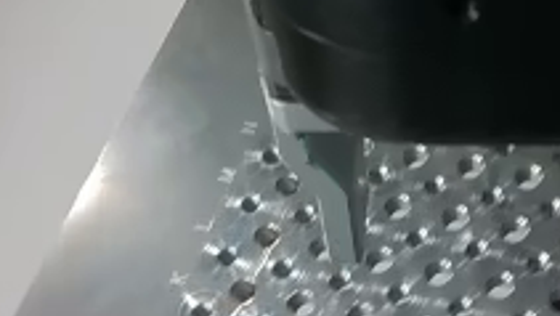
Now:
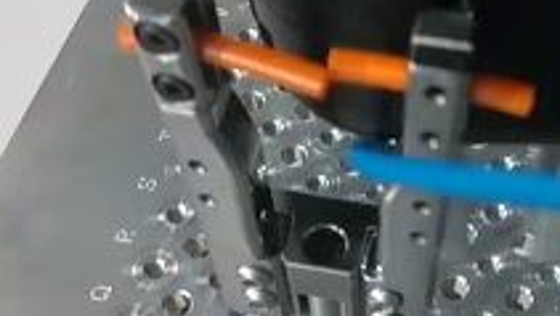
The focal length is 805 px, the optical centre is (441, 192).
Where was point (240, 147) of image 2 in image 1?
on the gripper
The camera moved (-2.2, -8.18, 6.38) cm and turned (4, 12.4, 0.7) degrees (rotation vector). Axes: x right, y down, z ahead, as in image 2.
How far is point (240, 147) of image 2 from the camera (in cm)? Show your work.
Match in image 1: it moves with the camera, so can't triangulate
Estimated depth ~ 9.1 cm
